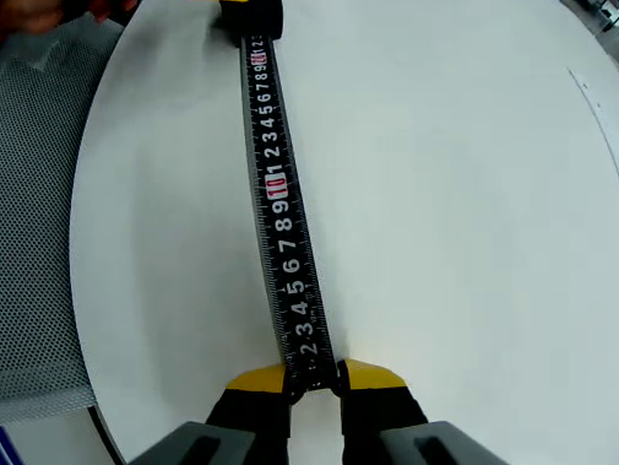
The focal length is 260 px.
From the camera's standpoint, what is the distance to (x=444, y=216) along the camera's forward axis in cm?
13.4

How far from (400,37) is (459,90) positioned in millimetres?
67

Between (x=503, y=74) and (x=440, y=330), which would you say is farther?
(x=503, y=74)

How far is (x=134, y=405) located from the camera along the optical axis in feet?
0.397

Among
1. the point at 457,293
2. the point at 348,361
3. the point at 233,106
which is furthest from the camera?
the point at 233,106

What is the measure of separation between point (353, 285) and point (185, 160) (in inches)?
4.96

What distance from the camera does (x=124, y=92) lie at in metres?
0.164

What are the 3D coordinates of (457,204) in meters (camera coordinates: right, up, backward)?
(0.087, 0.017, -0.135)

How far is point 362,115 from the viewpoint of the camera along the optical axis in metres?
0.146

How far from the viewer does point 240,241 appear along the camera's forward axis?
0.136 metres

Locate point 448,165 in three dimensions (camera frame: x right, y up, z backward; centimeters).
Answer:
(8.4, 4.2, -13.9)

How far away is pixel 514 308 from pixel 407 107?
0.149 m

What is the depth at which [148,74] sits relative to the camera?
0.540ft

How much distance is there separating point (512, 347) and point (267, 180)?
183mm

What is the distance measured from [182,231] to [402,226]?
125mm

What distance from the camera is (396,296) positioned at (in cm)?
12.8

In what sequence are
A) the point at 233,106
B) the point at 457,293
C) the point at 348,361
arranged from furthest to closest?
the point at 233,106 → the point at 457,293 → the point at 348,361

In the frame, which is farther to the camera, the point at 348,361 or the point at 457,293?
the point at 457,293

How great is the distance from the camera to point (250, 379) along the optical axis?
86 millimetres

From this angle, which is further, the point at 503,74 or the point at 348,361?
the point at 503,74

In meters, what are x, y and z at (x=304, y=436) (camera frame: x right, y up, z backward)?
(-0.004, -0.118, -0.116)

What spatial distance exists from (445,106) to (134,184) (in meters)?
0.220

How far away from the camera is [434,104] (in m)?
0.146
